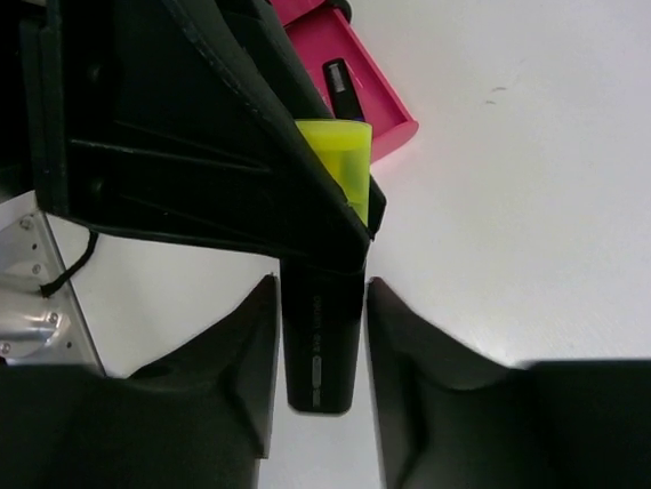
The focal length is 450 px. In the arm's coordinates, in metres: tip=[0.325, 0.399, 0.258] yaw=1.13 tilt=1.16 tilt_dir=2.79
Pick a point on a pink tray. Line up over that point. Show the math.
Pink tray: pixel (321, 37)
Where the gripper would land: (323, 285)
Gap right in the image ≈ -0.054 m
Gap up in the image ≈ 0.302 m
Image right, in the arm's axes = (cos(yaw), sin(yaw)) = (cos(1.13), sin(1.13)) = (0.427, 0.904)
Image up, in the arm's axes = (-sin(yaw), cos(yaw)) = (-0.904, 0.427)
Move = gap right × image right + gap up × image up = -0.054 × (0.427, 0.904) + 0.302 × (-0.904, 0.427) = (-0.296, 0.080) m
New position = tip + move = (0.325, 0.399) + (-0.296, 0.080) = (0.029, 0.479) m
Distance to move = √((-0.296)² + 0.080²) = 0.307 m
Lined up to begin with (within 0.02 m)? 0.307 ≥ 0.02, so no
